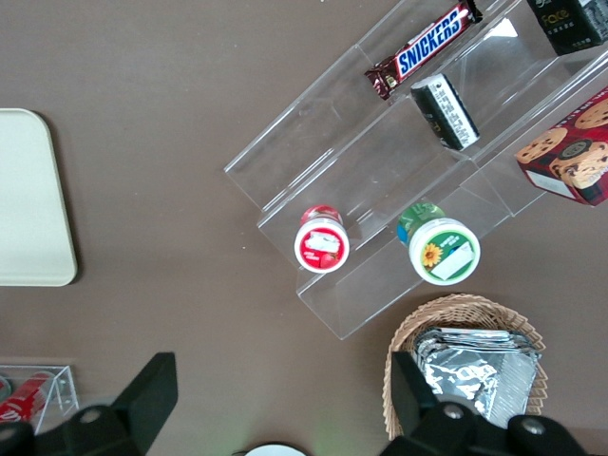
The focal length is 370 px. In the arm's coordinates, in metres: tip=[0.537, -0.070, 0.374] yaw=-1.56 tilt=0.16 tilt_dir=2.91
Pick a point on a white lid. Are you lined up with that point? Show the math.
White lid: pixel (321, 247)
Going straight down, the gripper lands at: (307, 219)
Offset right in the image: about 0.014 m
Offset up in the image: about -0.027 m
Image right, in the arm's axes = (cos(yaw), sin(yaw)) = (cos(-1.56), sin(-1.56)) = (0.011, -1.000)
Image up, in the arm's axes = (-sin(yaw), cos(yaw)) = (1.000, 0.011)
Move = offset right * image right + offset up * image up = 0.014 * (0.011, -1.000) + (-0.027) * (1.000, 0.011) = (-0.027, -0.014) m
New position = tip + move = (0.537, -0.070) + (-0.027, -0.014) = (0.510, -0.084) m
Distance to move = sqrt((-0.027)^2 + (-0.014)^2) = 0.030 m
Lined up (within 0.02 m)? 0.030 >= 0.02, so no
